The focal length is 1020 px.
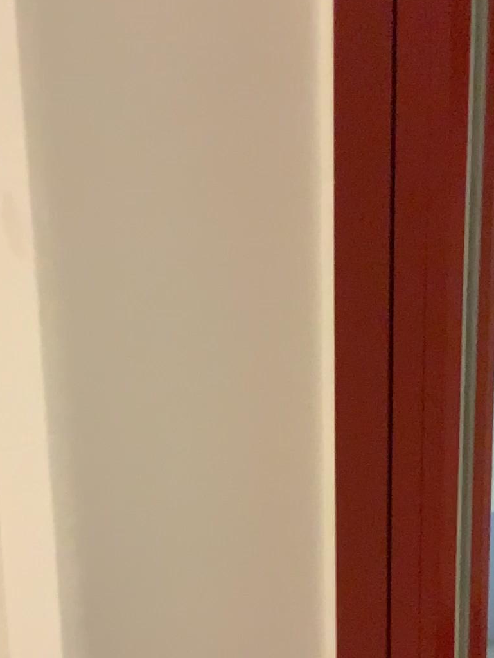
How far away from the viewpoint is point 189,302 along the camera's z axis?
2.58 feet

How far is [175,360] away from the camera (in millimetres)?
786

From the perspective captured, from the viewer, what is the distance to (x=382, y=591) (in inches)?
32.9

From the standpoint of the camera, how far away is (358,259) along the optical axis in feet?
2.70

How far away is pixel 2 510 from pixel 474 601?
1.28 feet

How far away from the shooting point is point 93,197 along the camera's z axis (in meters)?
0.73

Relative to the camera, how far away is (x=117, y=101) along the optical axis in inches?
29.0

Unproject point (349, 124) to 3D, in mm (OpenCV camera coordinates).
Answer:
(81, -160, 814)

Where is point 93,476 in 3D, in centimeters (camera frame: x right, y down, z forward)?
(-11, 11, 75)

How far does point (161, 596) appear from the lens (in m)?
0.80

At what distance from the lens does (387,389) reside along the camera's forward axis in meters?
0.80

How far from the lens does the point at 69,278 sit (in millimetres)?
728

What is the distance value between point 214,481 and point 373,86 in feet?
1.08

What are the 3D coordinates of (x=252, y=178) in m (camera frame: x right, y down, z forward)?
(0.00, -0.12, 0.81)
